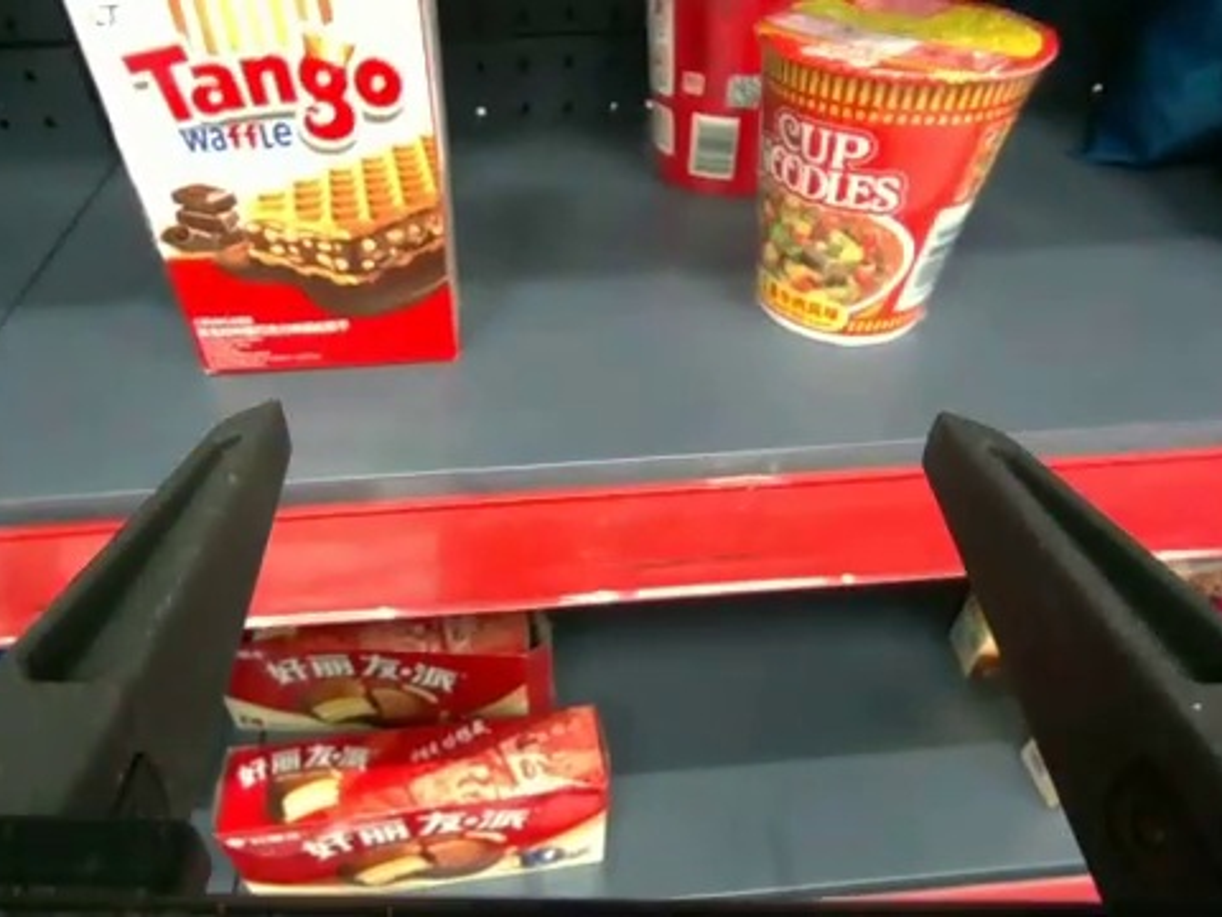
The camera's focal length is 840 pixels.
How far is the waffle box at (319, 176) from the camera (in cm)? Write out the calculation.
Real span: about 10.0 cm
Opposite edges: (134, 188), (447, 169)
Span in pixels = sqrt((447 - 134)^2 + (188 - 169)^2) = 314 px
Depth = focal length * real span / span in pixels = 840 * 10.0 / 314 = 26.8 cm
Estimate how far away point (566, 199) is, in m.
0.42
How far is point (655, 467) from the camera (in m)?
0.28
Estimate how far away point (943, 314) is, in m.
0.34
